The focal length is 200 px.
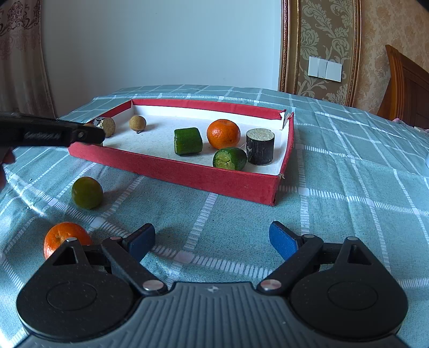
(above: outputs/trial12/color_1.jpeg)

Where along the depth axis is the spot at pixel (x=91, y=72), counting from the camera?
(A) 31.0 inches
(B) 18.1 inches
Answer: (A) 31.0 inches
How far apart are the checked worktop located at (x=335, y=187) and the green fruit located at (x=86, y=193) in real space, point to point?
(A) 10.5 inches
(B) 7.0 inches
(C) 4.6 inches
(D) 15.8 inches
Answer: (A) 10.5 inches
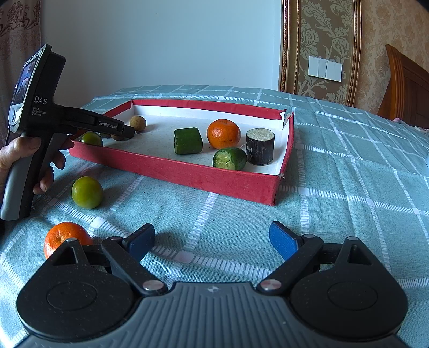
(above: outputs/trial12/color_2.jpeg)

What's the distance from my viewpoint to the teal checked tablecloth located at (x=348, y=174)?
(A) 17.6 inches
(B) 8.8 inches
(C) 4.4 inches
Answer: (B) 8.8 inches
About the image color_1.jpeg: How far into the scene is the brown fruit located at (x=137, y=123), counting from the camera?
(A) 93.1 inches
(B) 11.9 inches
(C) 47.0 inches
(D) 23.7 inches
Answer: (B) 11.9 inches
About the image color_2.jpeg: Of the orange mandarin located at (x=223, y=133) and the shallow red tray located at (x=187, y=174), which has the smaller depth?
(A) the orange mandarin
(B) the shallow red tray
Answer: (B) the shallow red tray
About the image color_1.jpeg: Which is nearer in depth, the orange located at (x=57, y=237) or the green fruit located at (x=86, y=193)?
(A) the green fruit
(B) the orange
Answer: (B) the orange
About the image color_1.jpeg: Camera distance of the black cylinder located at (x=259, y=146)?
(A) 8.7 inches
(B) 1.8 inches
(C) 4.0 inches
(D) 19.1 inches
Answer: (A) 8.7 inches
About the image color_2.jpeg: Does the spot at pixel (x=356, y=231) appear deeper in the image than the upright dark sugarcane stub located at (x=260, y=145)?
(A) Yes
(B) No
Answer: (B) No
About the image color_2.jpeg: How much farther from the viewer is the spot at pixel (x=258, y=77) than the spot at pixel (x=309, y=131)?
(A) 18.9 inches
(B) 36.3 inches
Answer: (A) 18.9 inches
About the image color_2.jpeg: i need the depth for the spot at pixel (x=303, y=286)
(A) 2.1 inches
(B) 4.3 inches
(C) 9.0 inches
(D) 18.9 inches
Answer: (A) 2.1 inches
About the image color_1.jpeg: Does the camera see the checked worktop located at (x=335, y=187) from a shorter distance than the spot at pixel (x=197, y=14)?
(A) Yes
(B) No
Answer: (A) Yes
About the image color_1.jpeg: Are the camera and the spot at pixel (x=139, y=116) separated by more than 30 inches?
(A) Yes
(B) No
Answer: (B) No
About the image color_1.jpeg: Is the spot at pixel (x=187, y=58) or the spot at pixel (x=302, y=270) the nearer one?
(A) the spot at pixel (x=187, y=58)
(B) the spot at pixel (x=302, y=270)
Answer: (B) the spot at pixel (x=302, y=270)
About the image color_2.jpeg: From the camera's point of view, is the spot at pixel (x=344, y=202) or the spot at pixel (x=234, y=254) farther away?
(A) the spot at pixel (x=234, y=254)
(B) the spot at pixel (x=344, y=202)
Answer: (B) the spot at pixel (x=344, y=202)
